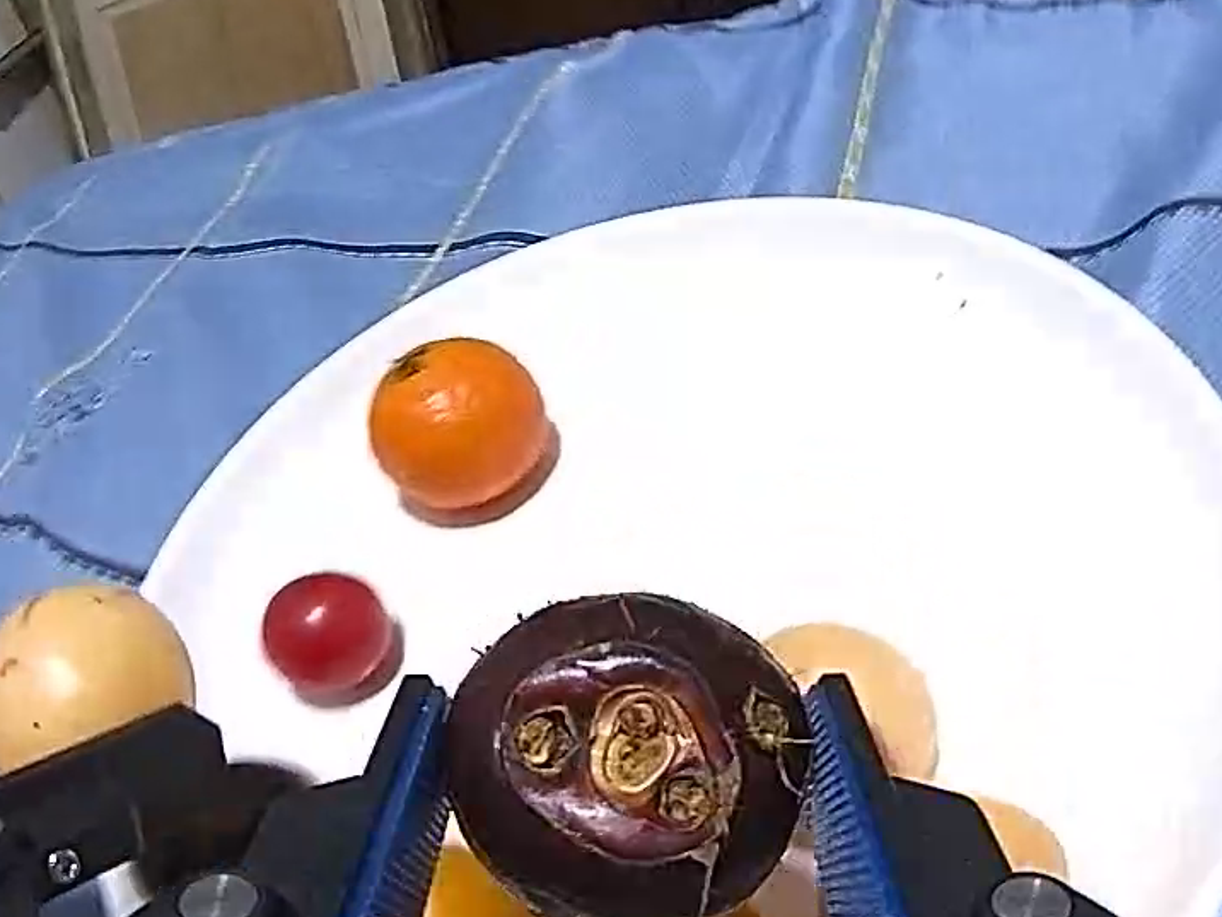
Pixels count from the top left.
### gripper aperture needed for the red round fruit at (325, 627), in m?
Around 0.029m.

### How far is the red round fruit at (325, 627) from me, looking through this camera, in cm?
Around 22.9cm.

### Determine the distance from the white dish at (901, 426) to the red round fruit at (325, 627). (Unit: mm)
Around 145mm.

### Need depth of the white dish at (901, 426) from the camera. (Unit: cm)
Around 25.2cm.

